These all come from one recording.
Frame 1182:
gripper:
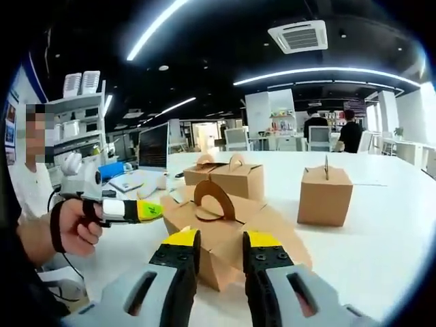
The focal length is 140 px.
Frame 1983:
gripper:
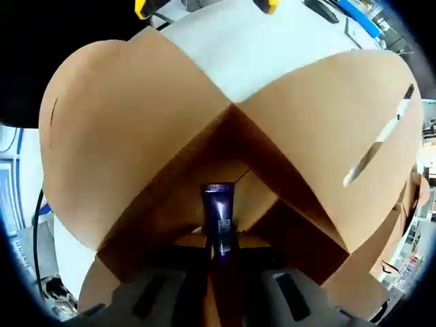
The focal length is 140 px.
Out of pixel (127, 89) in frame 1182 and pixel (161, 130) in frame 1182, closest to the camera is pixel (161, 130) in frame 1182.
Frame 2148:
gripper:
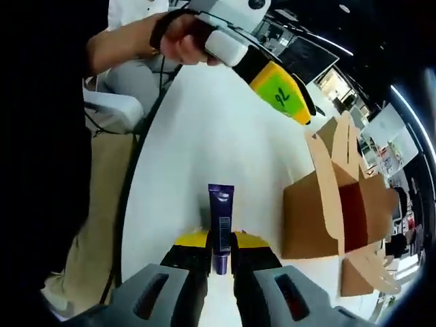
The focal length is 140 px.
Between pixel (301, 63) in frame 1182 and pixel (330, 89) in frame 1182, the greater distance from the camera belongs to pixel (330, 89) in frame 1182.
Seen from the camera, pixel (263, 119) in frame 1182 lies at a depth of 15 feet.
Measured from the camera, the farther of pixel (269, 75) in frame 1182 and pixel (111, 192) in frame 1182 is pixel (269, 75) in frame 1182.
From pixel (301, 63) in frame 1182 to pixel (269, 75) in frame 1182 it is 3 feet.
